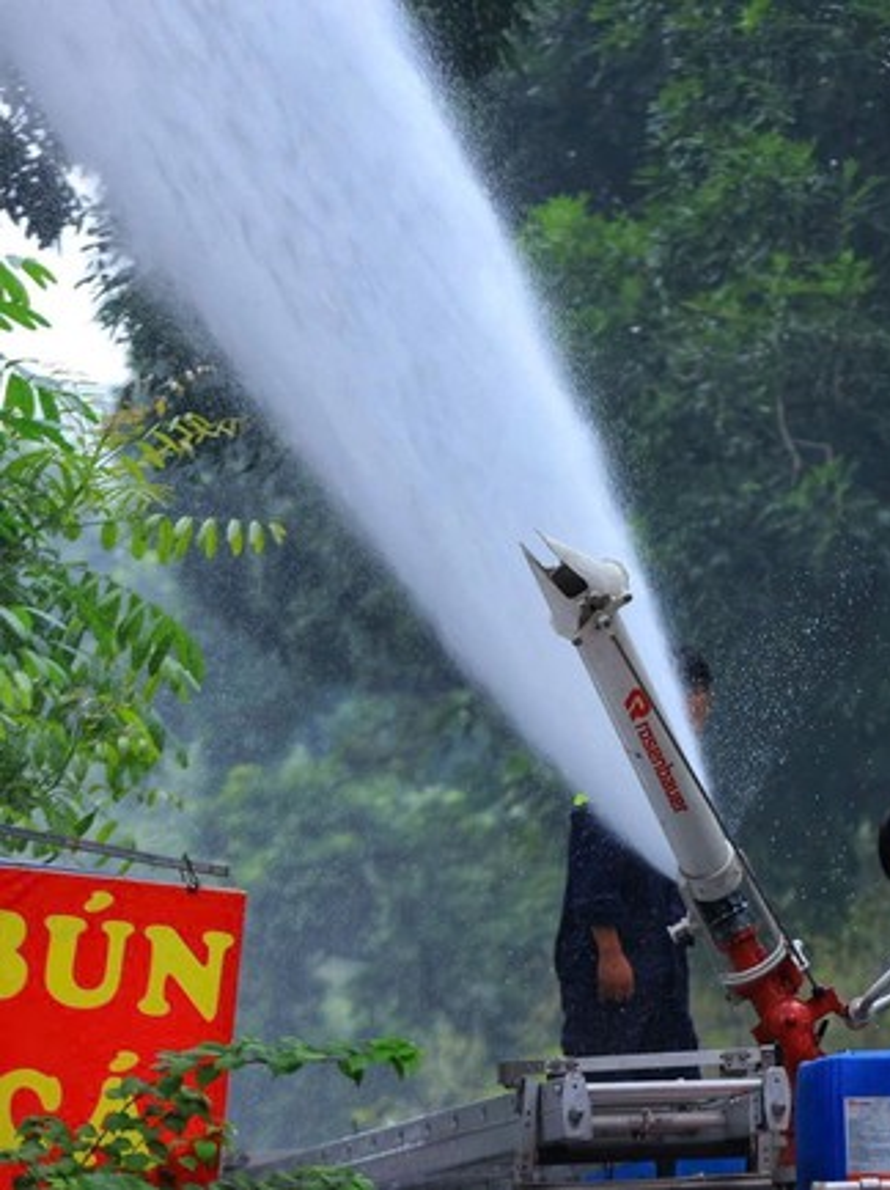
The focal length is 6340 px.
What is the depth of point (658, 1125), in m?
12.971
